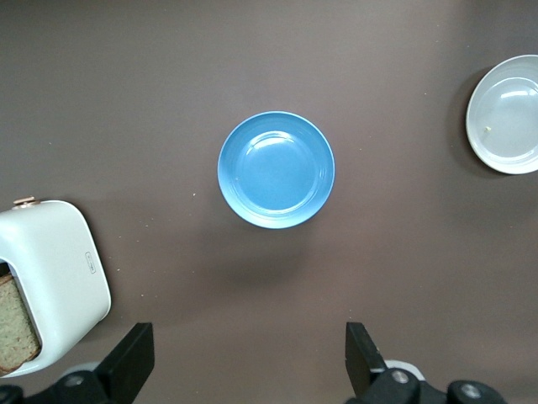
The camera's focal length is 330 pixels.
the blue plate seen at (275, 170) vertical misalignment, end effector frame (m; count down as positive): -0.087
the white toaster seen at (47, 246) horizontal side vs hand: left
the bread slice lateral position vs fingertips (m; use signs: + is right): -0.318
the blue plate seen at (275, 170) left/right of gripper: right
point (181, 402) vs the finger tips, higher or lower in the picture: lower
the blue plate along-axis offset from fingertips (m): 0.415
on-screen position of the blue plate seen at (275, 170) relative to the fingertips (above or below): above
